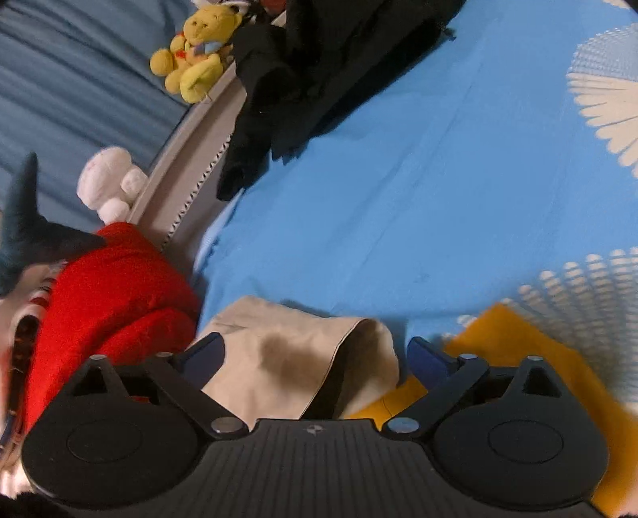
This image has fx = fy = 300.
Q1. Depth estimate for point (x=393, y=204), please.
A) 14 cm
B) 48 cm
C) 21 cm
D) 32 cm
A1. C

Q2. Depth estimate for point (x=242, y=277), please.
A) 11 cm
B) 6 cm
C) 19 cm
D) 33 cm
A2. D

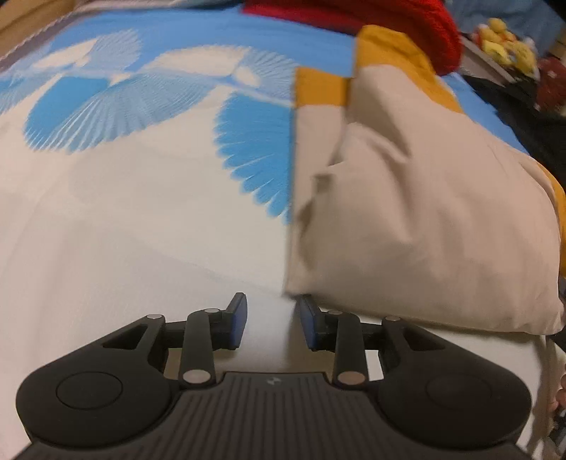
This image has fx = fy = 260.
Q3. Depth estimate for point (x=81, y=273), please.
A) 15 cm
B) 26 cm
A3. A

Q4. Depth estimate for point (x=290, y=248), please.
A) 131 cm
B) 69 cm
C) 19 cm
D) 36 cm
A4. C

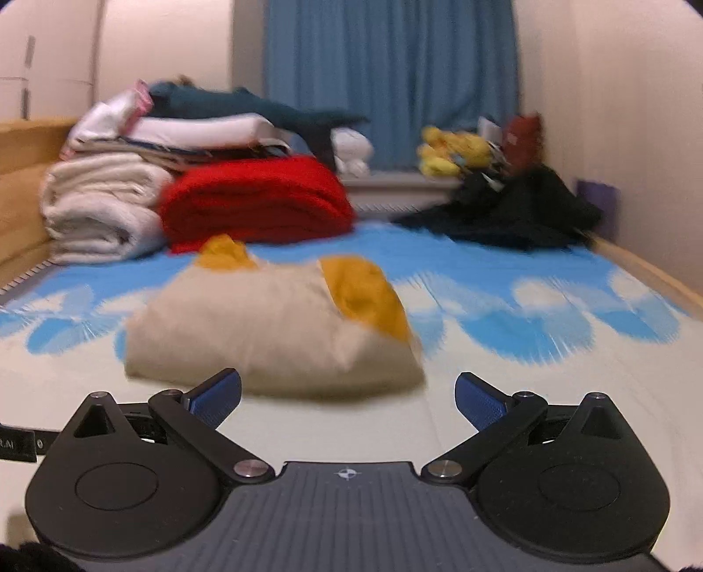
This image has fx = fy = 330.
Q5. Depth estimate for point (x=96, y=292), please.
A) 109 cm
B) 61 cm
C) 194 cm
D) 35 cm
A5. B

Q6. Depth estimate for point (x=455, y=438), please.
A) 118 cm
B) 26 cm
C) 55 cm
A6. B

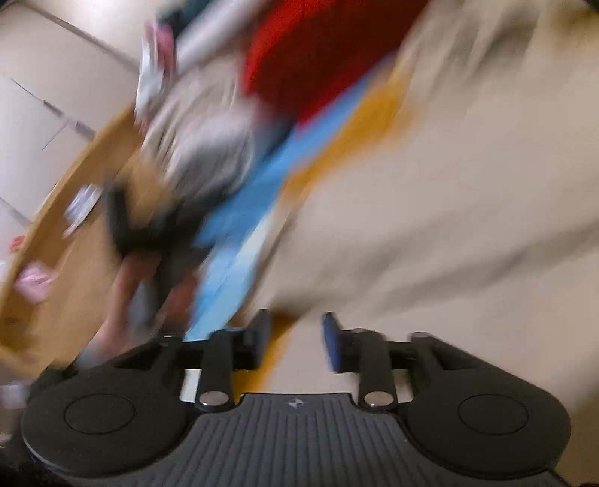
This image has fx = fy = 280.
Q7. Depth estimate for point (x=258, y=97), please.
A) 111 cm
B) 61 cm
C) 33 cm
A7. B

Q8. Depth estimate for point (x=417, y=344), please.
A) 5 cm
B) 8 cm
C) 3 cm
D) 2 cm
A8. B

